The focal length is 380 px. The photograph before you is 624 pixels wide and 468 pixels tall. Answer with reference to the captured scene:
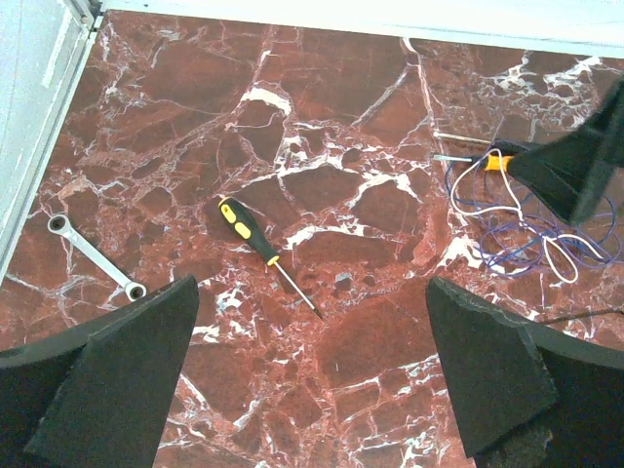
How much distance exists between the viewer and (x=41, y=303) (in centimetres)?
37.7

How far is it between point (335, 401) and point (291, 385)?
4.4cm

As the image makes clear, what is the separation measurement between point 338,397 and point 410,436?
2.89 inches

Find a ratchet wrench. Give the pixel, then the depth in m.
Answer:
[96, 255], 0.389 m

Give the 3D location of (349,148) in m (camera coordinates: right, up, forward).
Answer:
(0.042, 0.101, 0.444)

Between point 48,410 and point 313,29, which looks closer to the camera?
point 48,410

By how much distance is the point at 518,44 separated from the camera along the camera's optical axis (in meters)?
0.503

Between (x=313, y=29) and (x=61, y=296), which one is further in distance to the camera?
(x=313, y=29)

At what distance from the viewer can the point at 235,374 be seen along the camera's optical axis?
1.181 feet

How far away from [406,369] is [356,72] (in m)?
0.355

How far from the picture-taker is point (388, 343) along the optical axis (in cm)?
37.3

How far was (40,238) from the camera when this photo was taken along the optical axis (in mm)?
399

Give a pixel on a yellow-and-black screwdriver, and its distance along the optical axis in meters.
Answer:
(255, 237), 0.386 meters

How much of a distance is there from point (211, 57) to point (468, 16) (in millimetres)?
339

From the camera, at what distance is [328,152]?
1.449 feet

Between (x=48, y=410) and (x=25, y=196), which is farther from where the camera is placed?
(x=25, y=196)

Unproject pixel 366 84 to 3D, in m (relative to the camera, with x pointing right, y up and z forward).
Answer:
(0.066, 0.189, 0.475)

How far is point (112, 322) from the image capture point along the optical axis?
0.096 meters

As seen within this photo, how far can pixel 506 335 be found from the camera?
0.088 metres
